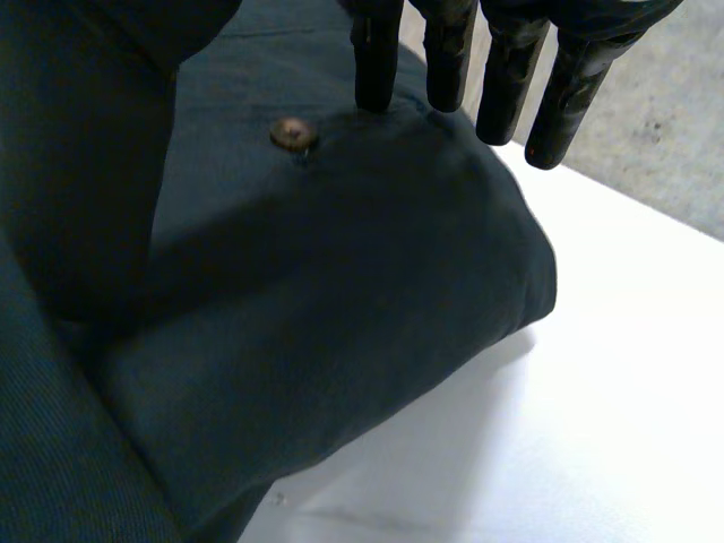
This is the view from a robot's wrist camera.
### How much deeper does the point at column 709, row 244 sit in the image than the point at column 295, row 526 (inches)? Answer in JSON.
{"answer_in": 12.5}

### What depth would a depth sensor at the camera report for the point at column 587, row 243 (inches)? Answer in JSON.
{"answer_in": 14.0}

### If you stretched a string from the point at column 587, row 243 straight to the point at column 615, row 445, how long would it be (inches)? Answer in JSON.
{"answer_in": 8.1}

### How long would a straight line from the point at column 105, row 146 to the point at column 651, row 267 be (inches)? Answer in JSON.
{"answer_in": 15.5}

### does the camera sit more than 34 inches from the point at column 651, row 267
Answer in JSON.
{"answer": false}

### What is the distance between the point at column 517, row 53 and the point at column 295, row 526, measured point to point (inches)? Answer in JSON.
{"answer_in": 5.8}

